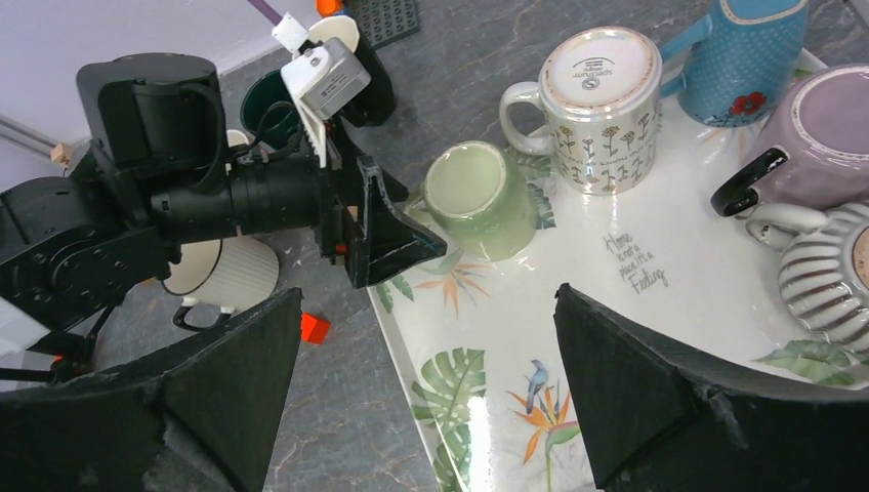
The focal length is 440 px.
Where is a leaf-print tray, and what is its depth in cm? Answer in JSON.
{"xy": [640, 246], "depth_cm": 38.1}
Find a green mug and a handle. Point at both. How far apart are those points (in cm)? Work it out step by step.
Green mug: at (474, 194), depth ≈ 35.9 cm
Handle: at (734, 197), depth ≈ 32.3 cm
Difference across the image ≈ 18.8 cm
Depth difference = 35.9 - 32.3 = 3.6 cm
Distance = √(difference across the image² + depth difference²) = √(18.8² + 3.6²) = 19.1 cm
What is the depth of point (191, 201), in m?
0.28
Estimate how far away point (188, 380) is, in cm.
8.0
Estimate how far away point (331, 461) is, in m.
0.43
